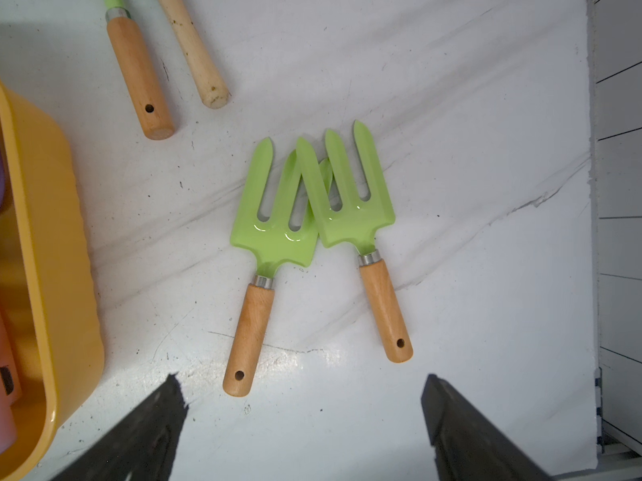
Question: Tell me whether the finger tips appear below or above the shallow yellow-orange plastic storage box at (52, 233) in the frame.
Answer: below

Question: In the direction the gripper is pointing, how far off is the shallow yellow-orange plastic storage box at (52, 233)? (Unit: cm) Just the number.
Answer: 8.4

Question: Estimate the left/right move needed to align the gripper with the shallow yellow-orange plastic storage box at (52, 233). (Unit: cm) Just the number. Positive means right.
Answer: -15.6

